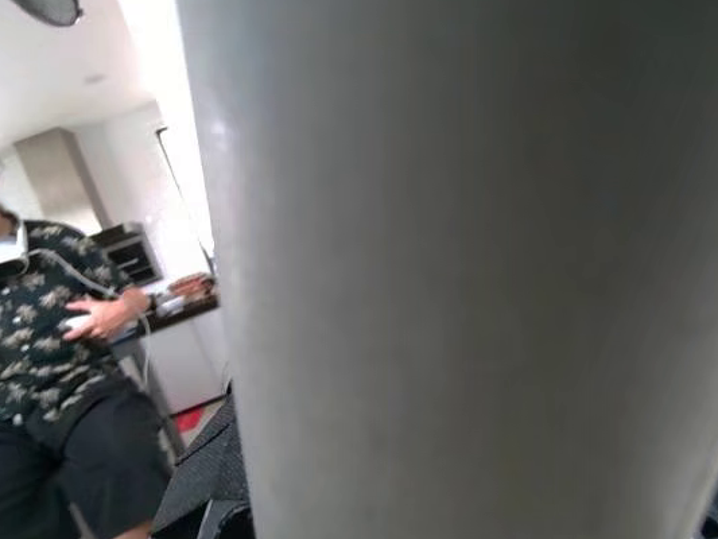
measured depth of pixel (687,480) = 6 centimetres
pixel (488,31) camera distance = 4 centimetres
less depth (pixel (3,329) vs pixel (323,485)) = pixel (323,485)
closest to lens, pixel (43,408) or pixel (672,526) = pixel (672,526)
